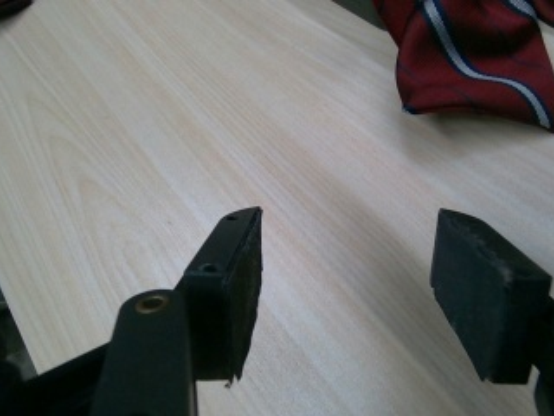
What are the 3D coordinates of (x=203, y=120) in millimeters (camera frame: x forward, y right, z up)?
(196, -37, 45)

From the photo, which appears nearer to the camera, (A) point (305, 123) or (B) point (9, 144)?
(A) point (305, 123)

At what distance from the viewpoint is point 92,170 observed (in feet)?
0.70

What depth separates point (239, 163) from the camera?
18.1cm

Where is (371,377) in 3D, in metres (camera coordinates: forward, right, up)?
(0.134, 0.034, -0.061)

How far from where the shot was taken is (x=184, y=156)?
0.19 meters

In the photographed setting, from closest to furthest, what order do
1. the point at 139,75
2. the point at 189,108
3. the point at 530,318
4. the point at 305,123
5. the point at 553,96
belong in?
the point at 530,318
the point at 553,96
the point at 305,123
the point at 189,108
the point at 139,75

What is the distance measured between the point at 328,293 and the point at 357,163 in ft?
0.18

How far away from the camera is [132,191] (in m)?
0.20

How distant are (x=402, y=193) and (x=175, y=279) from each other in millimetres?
107

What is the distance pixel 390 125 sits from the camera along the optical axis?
0.16m

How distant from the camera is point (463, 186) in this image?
5.51 inches

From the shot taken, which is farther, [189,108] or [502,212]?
[189,108]

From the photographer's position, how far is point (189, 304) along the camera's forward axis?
71 millimetres

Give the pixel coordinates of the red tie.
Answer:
(480, 59)

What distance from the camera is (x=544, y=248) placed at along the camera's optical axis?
12.4cm

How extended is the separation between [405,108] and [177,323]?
0.347 feet

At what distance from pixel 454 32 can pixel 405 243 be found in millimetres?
82
